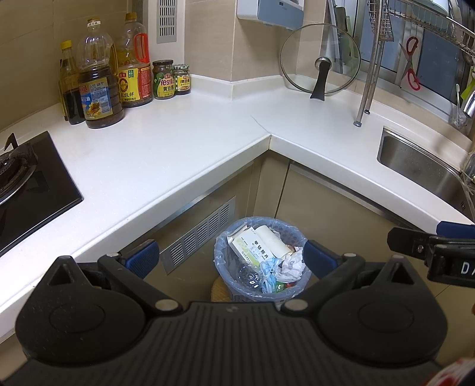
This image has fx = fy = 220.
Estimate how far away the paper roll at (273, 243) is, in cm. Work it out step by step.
Actual size ≈ 10.3 cm
Endpoints: (257, 227), (285, 255)
Size in pixels = sqrt((285 - 257)^2 + (255 - 227)^2) = 40 px
Depth = focal length * actual size / size in pixels = 220 * 10.3 / 40 = 56.6 cm
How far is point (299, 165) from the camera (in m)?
0.483
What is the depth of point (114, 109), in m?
0.466
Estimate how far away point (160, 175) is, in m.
0.344
